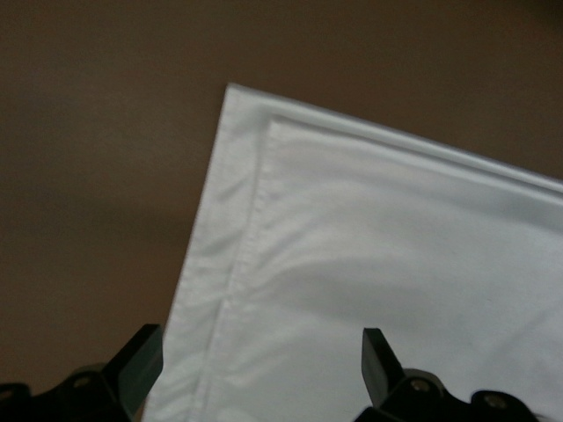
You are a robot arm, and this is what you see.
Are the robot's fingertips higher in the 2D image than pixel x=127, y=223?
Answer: No.
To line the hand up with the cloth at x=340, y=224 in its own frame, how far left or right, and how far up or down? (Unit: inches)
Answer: Shift 2.4 in right and 1.6 in up.
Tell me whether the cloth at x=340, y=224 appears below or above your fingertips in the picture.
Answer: The cloth at x=340, y=224 appears above the fingertips in the picture.
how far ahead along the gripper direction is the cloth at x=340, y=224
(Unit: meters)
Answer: 0.152 m forward.
